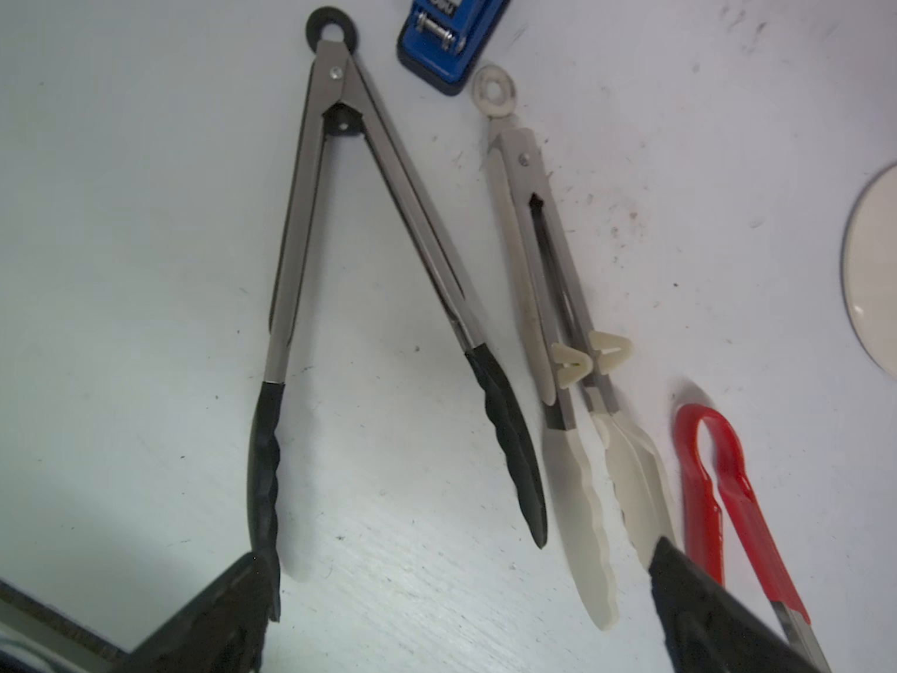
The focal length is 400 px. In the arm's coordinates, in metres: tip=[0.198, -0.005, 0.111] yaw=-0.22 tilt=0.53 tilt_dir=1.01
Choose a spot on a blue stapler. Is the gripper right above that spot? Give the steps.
Blue stapler: pixel (447, 27)
Where the gripper would land: (423, 464)
Error right in the picture ~ 0.008 m
Error up in the picture ~ 0.181 m
Picture right, in the arm's axes = (cos(yaw), sin(yaw)) = (cos(-0.22), sin(-0.22)) = (0.976, -0.218)
Picture up, in the arm's axes = (-sin(yaw), cos(yaw)) = (0.218, 0.976)
Move = error right * picture right + error up * picture up = 0.008 * (0.976, -0.218) + 0.181 * (0.218, 0.976) = (0.047, 0.175) m
New position = tip + move = (0.198, -0.005) + (0.047, 0.175) = (0.245, 0.170) m
Distance to move = sqrt(0.047**2 + 0.175**2) = 0.181 m
Lined up (within 0.02 m)? 0.181 >= 0.02, so no
